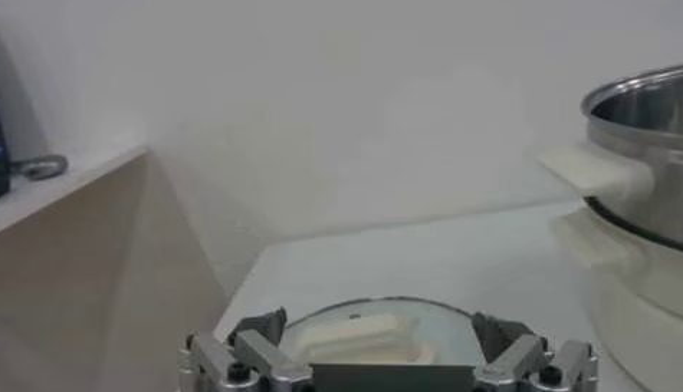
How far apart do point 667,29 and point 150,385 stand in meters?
1.080

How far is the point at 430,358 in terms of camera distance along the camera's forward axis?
429 mm

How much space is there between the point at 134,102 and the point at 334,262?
1.336 feet

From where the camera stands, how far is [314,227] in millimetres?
790

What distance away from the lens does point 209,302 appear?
0.867 m

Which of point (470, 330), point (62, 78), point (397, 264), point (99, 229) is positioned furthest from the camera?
point (99, 229)

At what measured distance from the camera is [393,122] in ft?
2.362

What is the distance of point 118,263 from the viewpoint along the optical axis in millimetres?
865

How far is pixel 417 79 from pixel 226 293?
49.8cm

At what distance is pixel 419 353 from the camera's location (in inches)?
16.93

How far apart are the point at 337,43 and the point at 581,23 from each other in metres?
0.345

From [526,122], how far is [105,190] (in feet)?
2.283

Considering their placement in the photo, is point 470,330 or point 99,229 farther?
point 99,229

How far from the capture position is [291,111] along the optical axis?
28.94 inches

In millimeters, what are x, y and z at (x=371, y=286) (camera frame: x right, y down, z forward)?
(39, 116, 606)

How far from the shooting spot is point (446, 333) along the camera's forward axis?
48.9 centimetres

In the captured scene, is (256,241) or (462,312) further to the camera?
(256,241)

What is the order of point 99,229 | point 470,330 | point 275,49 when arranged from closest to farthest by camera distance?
point 470,330 < point 275,49 < point 99,229

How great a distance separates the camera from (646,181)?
28.7 cm

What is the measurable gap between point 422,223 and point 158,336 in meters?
0.550

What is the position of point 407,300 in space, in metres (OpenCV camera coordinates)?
(0.079, 0.124, 0.554)

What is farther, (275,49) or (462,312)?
(275,49)

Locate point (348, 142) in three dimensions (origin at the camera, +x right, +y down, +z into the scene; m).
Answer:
(0.012, -0.082, 0.739)
